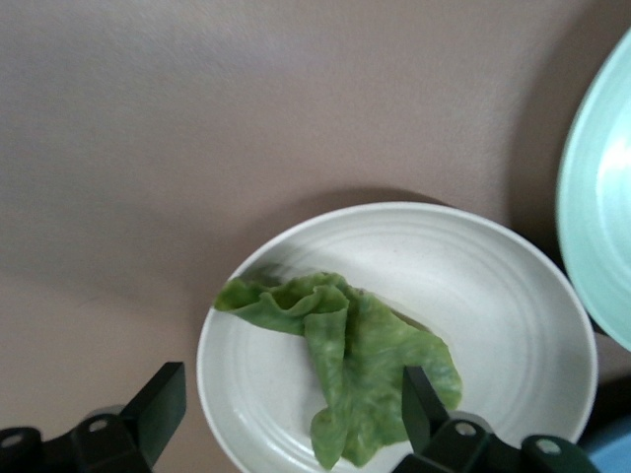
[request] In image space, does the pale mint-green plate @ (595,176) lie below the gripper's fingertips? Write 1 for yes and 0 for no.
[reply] 0
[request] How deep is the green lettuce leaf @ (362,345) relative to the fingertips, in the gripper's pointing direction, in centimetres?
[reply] 3.0 cm
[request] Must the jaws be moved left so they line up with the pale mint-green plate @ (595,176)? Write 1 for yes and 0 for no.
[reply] 0
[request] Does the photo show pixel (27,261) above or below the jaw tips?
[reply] above
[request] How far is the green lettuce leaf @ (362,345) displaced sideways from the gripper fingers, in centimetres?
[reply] 3.2 cm to the right
